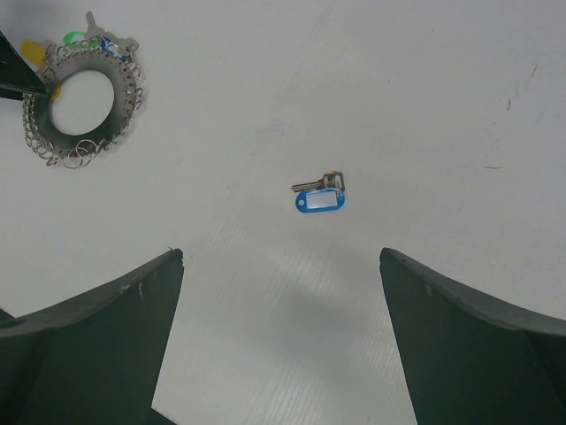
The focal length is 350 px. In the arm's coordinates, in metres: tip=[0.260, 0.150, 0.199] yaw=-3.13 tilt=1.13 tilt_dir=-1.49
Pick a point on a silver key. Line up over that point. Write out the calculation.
Silver key: pixel (332, 179)
Going straight down, the gripper lands at: (313, 281)
Error right in the picture: about 0.021 m
Error up in the picture: about 0.101 m
Picture right, in the arm's axes = (cos(yaw), sin(yaw)) = (cos(-3.13), sin(-3.13)) = (-1.000, -0.012)
Picture up, in the arm's axes = (-sin(yaw), cos(yaw)) = (0.012, -1.000)
Move = error right * picture right + error up * picture up = 0.021 * (-1.000, -0.012) + 0.101 * (0.012, -1.000) = (-0.020, -0.101) m
Target = tip + move = (0.260, 0.150) + (-0.020, -0.101) = (0.240, 0.049) m
Distance to move = sqrt((-0.020)^2 + (-0.101)^2) = 0.103 m
Lined up before the move (within 0.02 m)? 0.103 >= 0.02, so no
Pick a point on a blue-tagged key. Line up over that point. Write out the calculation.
Blue-tagged key: pixel (325, 199)
Going straight down, the gripper lands at: (313, 281)
Error right in the picture: about 0.013 m
Error up in the picture: about 0.080 m
Picture right, in the arm's axes = (cos(yaw), sin(yaw)) = (cos(-3.13), sin(-3.13)) = (-1.000, -0.012)
Picture up, in the arm's axes = (-sin(yaw), cos(yaw)) = (0.012, -1.000)
Move = error right * picture right + error up * picture up = 0.013 * (-1.000, -0.012) + 0.080 * (0.012, -1.000) = (-0.012, -0.080) m
Target = tip + move = (0.260, 0.150) + (-0.012, -0.080) = (0.248, 0.070) m
Distance to move = sqrt((-0.012)^2 + (-0.080)^2) = 0.081 m
Lined up before the move (within 0.02 m)? 0.081 >= 0.02, so no
